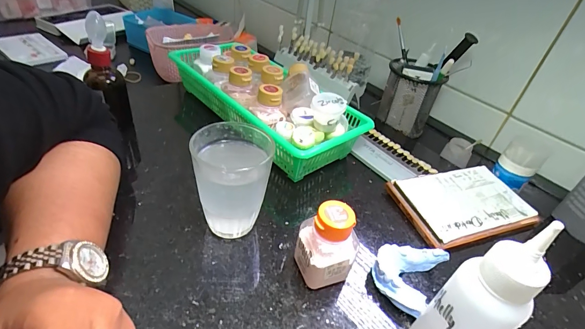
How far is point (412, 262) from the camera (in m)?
0.277
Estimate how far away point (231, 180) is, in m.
0.259
